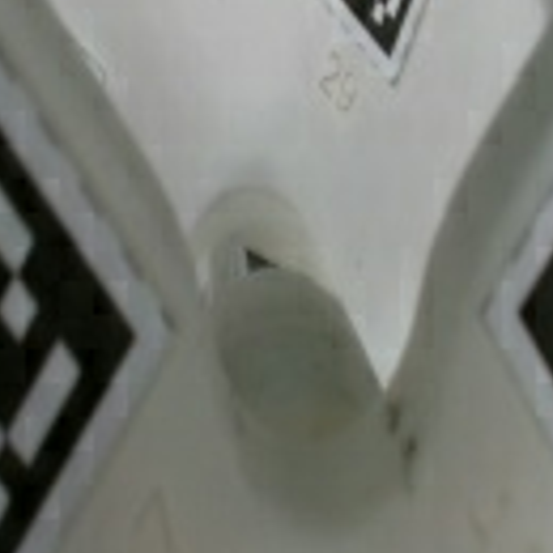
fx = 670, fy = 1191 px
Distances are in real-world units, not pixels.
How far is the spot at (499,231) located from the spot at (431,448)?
0.013 m

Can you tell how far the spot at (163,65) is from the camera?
0.170 m

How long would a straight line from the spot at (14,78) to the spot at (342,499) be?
0.038 m

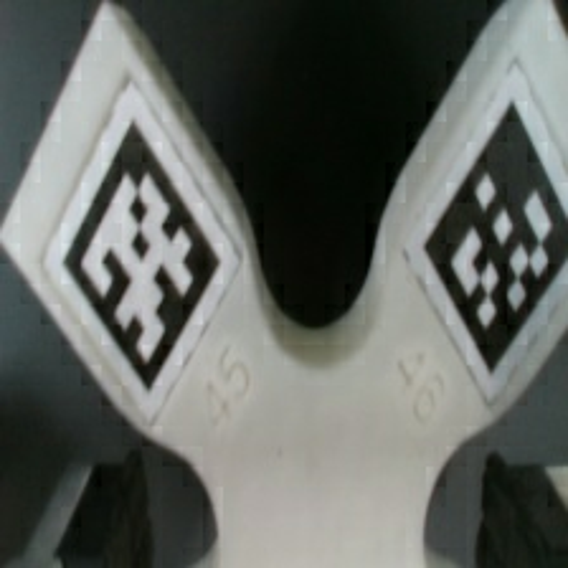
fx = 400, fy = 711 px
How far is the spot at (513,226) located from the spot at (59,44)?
0.106 m

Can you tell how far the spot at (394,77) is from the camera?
0.104 m

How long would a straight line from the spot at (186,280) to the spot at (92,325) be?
0.018 m

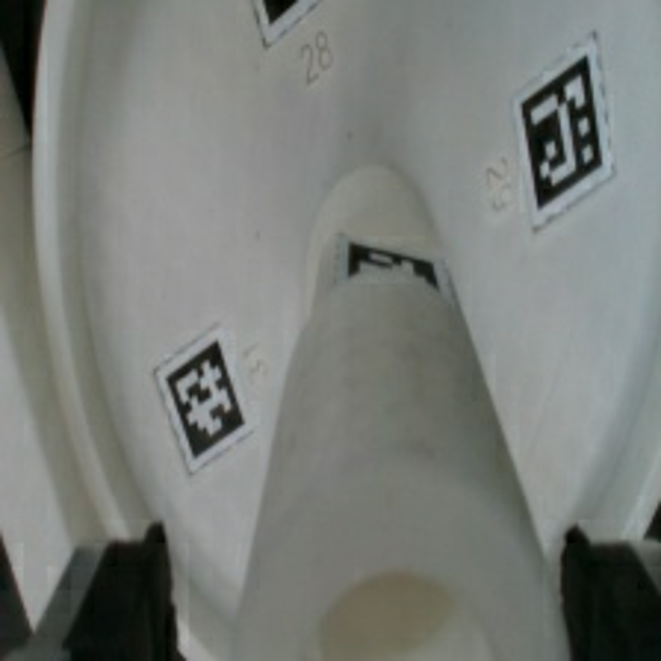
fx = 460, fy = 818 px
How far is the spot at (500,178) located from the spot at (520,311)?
0.026 m

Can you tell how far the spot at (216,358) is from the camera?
0.159 m

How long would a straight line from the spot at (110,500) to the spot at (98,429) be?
0.014 m

